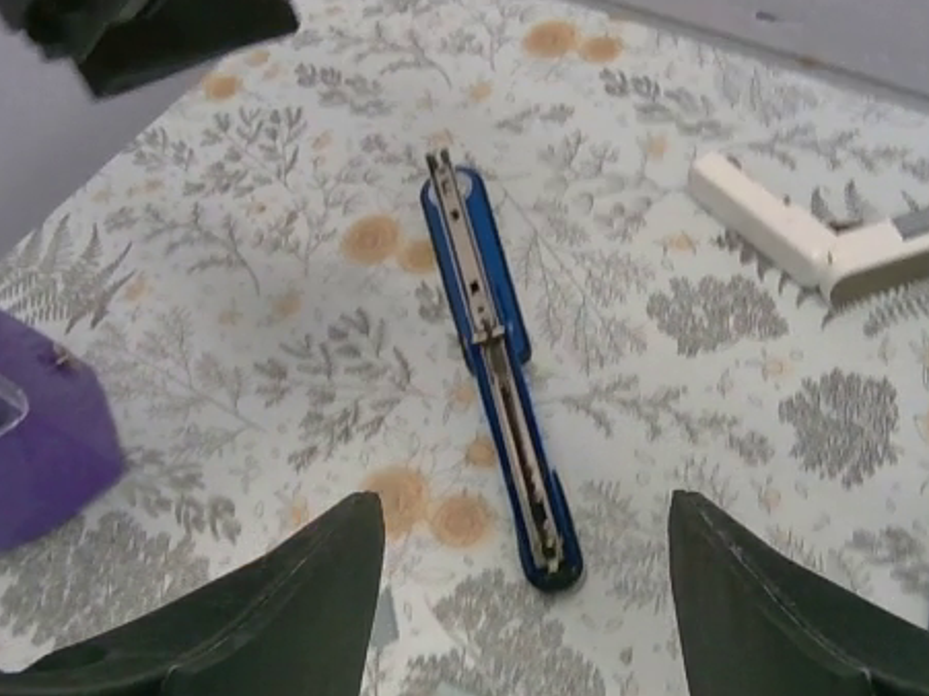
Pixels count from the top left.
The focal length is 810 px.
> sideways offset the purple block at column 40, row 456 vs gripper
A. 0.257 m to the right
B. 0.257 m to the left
B
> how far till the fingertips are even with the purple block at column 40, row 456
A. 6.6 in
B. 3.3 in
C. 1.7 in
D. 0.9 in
A
